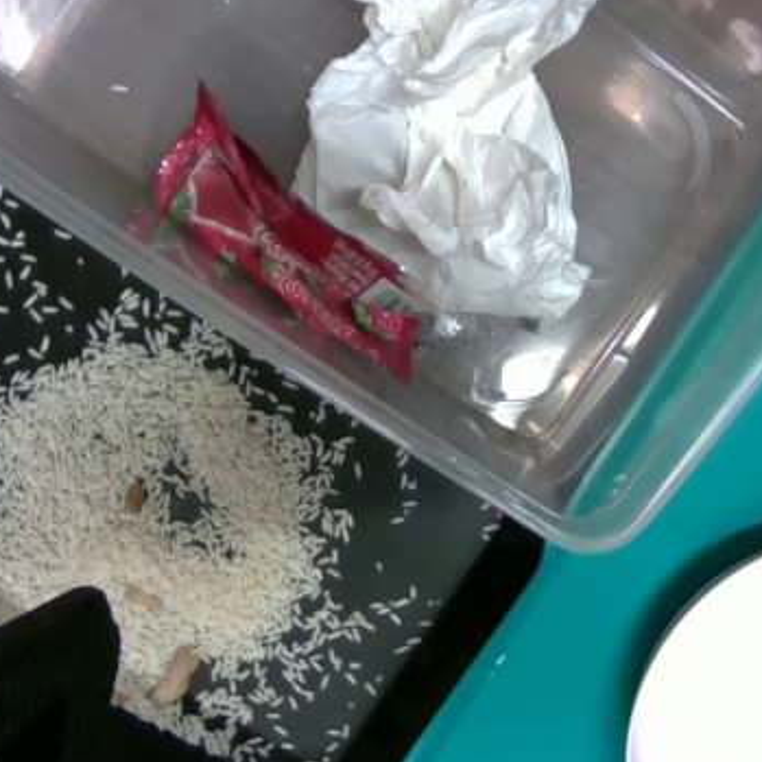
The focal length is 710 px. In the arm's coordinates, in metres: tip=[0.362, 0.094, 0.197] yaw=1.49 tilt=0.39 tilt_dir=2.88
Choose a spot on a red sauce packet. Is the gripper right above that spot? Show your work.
Red sauce packet: pixel (221, 193)
Spot straight below the gripper: (427, 471)
Offset right in the image ≈ -0.072 m
Offset up in the image ≈ 0.086 m
Image right, in the arm's axes = (cos(yaw), sin(yaw)) = (cos(1.49), sin(1.49)) = (0.081, 0.997)
Image up, in the arm's axes = (-sin(yaw), cos(yaw)) = (-0.997, 0.081)
Move = offset right × image right + offset up × image up = -0.072 × (0.081, 0.997) + 0.086 × (-0.997, 0.081) = (-0.092, -0.065) m
Target = tip + move = (0.362, 0.094) + (-0.092, -0.065) = (0.270, 0.029) m
Distance to move = √((-0.092)² + (-0.065)²) = 0.113 m
Lined up (within 0.02 m)? 0.113 ≥ 0.02, so no
